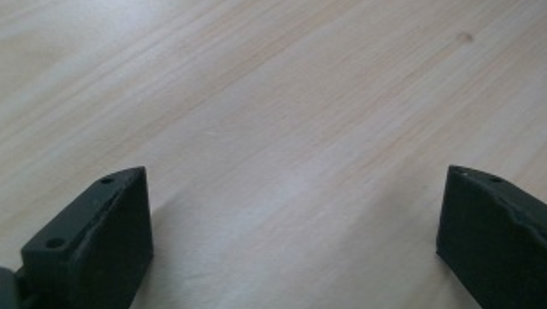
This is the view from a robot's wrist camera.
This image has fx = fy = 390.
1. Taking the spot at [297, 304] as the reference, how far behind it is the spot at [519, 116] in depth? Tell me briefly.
Around 3.3 cm deeper.
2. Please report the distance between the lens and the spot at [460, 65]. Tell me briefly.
14.2 cm or so.
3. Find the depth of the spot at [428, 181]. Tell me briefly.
Estimated at 11.9 cm.
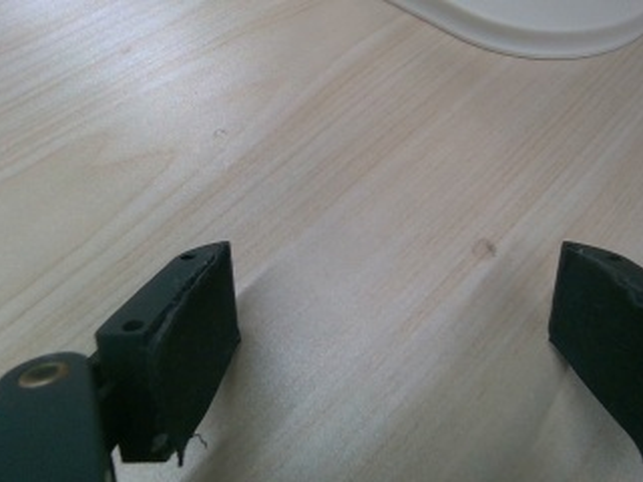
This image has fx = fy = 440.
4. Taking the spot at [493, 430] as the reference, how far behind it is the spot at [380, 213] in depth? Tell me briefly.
Around 2.8 cm deeper.
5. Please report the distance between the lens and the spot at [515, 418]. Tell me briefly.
9.3 cm or so.
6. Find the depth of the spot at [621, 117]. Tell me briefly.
Estimated at 13.2 cm.
